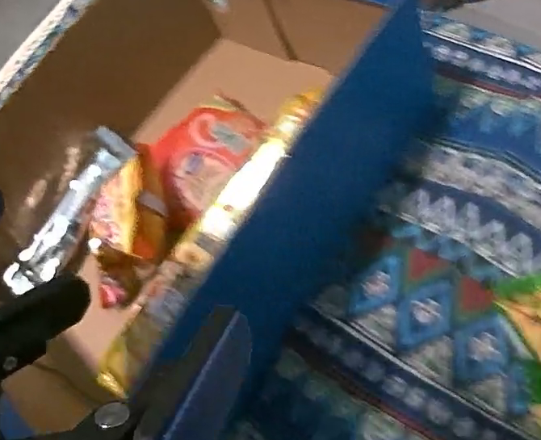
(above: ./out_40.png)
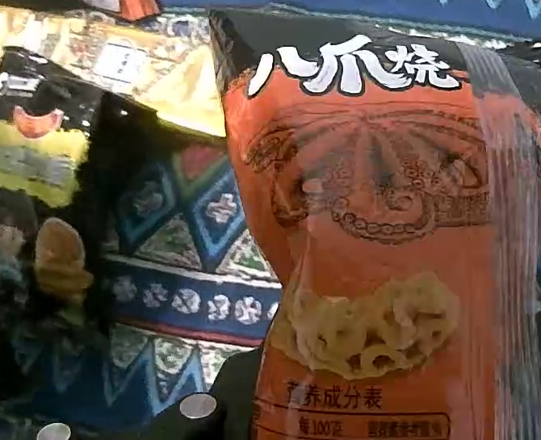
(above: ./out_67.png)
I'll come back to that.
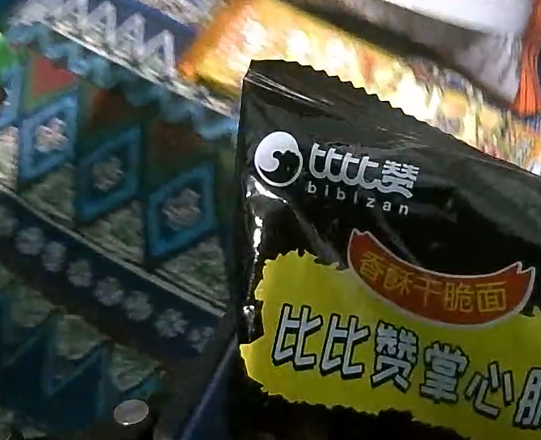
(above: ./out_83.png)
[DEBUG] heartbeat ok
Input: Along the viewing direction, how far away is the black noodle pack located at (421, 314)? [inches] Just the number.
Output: 3.2
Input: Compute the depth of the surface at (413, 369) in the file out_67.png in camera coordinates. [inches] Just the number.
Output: 2.8
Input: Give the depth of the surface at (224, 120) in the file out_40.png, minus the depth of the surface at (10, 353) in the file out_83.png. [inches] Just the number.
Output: 5.9
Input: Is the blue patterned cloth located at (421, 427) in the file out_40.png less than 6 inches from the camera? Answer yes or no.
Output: no
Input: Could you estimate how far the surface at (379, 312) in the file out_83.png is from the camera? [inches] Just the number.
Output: 3.3
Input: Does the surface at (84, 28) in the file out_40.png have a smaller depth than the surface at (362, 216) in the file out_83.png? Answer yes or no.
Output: no
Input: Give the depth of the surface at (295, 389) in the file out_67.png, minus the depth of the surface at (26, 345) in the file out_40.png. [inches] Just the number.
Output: -2.3
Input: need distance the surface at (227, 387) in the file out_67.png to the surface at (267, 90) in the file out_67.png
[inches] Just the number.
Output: 2.2
